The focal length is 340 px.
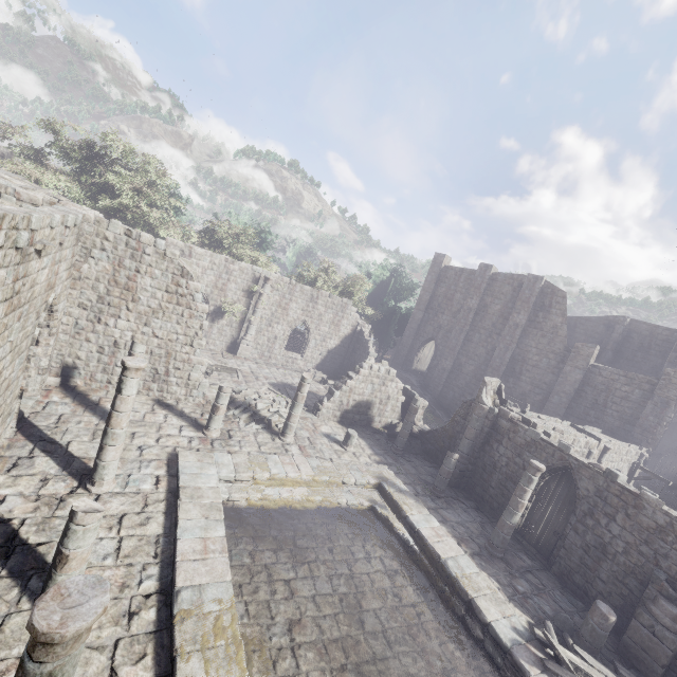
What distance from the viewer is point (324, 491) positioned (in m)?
13.8

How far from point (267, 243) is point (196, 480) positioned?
28439mm

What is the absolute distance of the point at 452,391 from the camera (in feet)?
102

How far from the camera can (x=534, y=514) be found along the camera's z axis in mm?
14977

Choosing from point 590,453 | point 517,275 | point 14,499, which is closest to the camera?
point 14,499

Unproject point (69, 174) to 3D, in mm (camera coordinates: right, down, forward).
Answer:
(-19498, -11913, 24516)

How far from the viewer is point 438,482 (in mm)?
16172

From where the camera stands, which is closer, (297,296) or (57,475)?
(57,475)

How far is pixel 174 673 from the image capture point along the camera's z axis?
6.03 metres

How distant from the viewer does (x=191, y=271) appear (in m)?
15.0

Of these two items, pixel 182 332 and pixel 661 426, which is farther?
pixel 661 426

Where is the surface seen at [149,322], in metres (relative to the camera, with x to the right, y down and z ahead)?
(-8.18, -0.71, 14.66)

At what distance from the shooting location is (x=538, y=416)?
61.5 ft

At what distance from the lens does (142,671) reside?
240 inches

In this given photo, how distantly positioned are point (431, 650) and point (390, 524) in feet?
14.7

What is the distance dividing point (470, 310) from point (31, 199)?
29.5m

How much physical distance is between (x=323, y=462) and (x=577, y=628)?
10.1 meters

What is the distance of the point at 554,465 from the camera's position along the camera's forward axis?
1458cm

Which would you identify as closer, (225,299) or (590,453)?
(590,453)

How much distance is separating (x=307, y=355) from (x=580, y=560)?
69.9ft

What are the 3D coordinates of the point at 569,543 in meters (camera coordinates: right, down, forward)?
(9.13, 8.09, 13.38)

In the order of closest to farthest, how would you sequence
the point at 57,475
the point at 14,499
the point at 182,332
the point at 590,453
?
1. the point at 14,499
2. the point at 57,475
3. the point at 182,332
4. the point at 590,453

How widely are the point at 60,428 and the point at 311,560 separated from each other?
942cm
